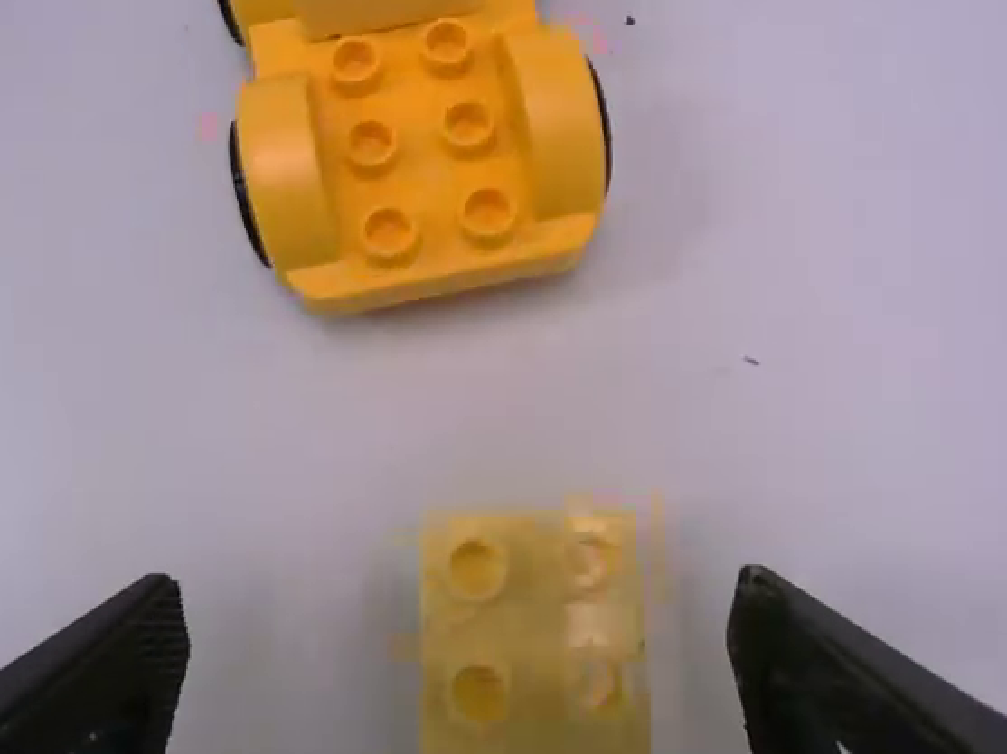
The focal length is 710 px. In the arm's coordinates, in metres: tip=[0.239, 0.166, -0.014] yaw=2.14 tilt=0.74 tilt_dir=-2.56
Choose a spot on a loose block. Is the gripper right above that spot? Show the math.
Loose block: pixel (536, 644)
Going straight down, the gripper lands at: (455, 611)
Error right in the image ≈ 0.011 m
Error up in the image ≈ -0.005 m
Image right, in the arm's axes = (cos(yaw), sin(yaw)) = (cos(2.14), sin(2.14)) = (-0.539, 0.842)
Image up, in the arm's axes = (-sin(yaw), cos(yaw)) = (-0.842, -0.539)
Move = error right × image right + error up × image up = 0.011 × (-0.539, 0.842) + (-0.005) × (-0.842, -0.539) = (-0.002, 0.012) m
Goal = tip + move = (0.239, 0.166) + (-0.002, 0.012) = (0.237, 0.178) m
Length of the move = √((-0.002)² + 0.012²) = 0.012 m
Lined up (within 0.02 m)? 0.012 < 0.02, so yes
